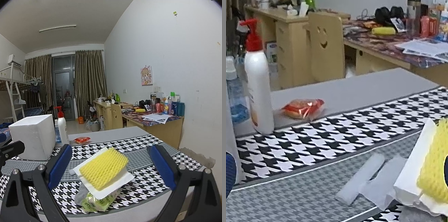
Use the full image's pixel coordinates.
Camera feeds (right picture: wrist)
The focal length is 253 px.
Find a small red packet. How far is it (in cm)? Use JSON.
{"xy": [303, 108], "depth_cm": 48.3}
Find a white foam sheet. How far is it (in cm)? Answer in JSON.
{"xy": [413, 171], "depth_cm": 24.0}
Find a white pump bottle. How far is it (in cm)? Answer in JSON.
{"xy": [257, 87], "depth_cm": 39.7}
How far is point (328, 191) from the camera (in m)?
0.311
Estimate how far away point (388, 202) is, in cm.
28.9
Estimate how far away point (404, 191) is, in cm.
22.7
